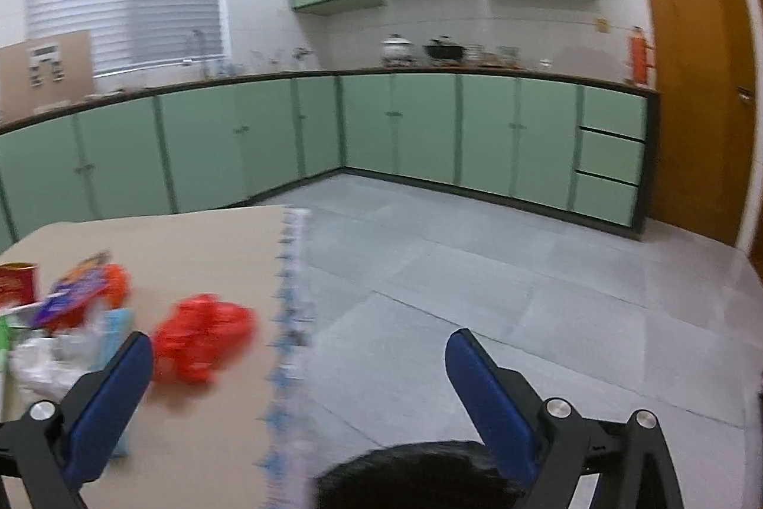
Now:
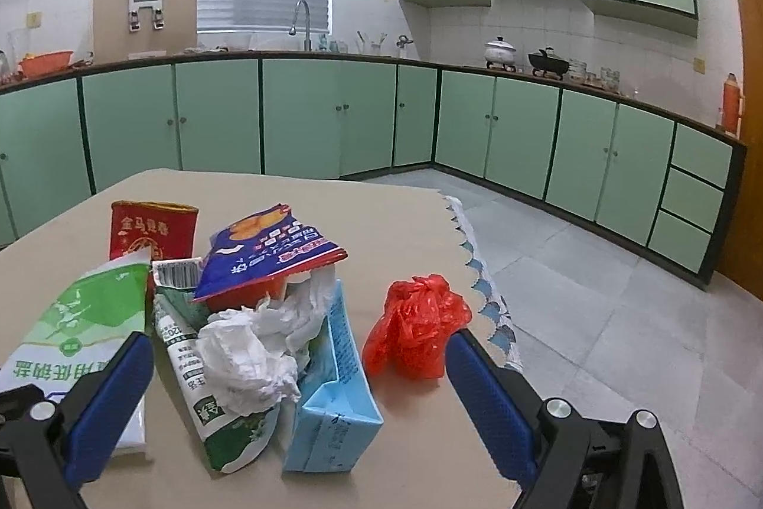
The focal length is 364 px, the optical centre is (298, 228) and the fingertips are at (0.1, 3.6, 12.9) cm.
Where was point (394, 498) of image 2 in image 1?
[159, 478]
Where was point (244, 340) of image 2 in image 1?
[36, 357]
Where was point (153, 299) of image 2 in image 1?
[11, 337]
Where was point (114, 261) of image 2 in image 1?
out of view
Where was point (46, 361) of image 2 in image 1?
out of view
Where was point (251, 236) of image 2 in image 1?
[74, 280]
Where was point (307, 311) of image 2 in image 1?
[88, 334]
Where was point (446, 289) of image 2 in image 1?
[218, 305]
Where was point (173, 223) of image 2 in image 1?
[24, 278]
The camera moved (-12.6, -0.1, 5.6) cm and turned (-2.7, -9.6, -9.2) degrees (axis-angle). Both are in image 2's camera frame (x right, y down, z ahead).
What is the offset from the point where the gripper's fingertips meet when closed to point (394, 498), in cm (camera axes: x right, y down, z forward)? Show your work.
In image 1: (159, 478)
Lens distortion: too large to triangulate
Depth ≈ 13.8 cm
Right of the camera ≈ 4.7 cm
Down from the camera ≈ 13.3 cm
From the fingertips = (right, down, depth) − fingertips = (4.7, 13.3, 13.8) − (0.1, 3.6, 12.9) = (4.6, 9.7, 0.9) cm
Would the fingertips close on that exact spot? no
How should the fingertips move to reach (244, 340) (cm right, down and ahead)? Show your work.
In image 1: (36, 357)
Lens distortion: too large to triangulate
Depth ≈ 16.1 cm
Right of the camera ≈ -2.5 cm
Down from the camera ≈ 5.1 cm
From the fingertips = (right, down, depth) − fingertips = (-2.5, 5.1, 16.1) − (0.1, 3.6, 12.9) = (-2.6, 1.5, 3.2) cm
Would the fingertips close on that exact spot? no
